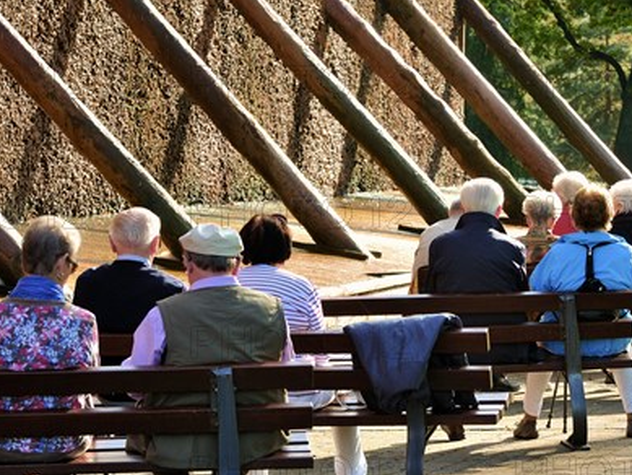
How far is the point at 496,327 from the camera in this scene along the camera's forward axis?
448 inches

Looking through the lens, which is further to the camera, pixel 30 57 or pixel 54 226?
pixel 30 57

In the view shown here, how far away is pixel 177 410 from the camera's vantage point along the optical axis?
8.05 m

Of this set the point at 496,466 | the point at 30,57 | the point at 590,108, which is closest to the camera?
the point at 496,466

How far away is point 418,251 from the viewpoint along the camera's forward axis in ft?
44.2

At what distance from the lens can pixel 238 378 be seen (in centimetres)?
802

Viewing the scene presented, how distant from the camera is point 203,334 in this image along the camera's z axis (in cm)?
822

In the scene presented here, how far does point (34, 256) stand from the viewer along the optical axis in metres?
8.11

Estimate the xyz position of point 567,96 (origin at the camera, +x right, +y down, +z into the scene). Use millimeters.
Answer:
(7770, -4337, 69429)

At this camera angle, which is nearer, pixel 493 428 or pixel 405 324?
pixel 405 324

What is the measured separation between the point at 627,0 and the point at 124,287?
34337 millimetres

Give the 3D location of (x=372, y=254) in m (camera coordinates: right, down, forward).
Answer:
(0.44, 0.13, 17.54)

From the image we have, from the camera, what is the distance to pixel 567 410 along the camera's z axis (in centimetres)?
1352

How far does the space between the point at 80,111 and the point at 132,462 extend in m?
6.34

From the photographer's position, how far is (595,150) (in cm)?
2344

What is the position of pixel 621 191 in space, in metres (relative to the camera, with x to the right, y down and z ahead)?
(1.93, -0.29, 14.21)

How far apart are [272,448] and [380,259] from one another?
9.30m

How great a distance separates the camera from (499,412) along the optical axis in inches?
368

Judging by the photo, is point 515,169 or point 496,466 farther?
point 515,169

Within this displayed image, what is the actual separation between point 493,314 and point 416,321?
2.69 m

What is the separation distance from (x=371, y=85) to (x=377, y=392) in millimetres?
15156

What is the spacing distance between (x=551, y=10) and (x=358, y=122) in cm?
3032

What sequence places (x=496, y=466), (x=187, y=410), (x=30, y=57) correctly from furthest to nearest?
(x=30, y=57), (x=496, y=466), (x=187, y=410)
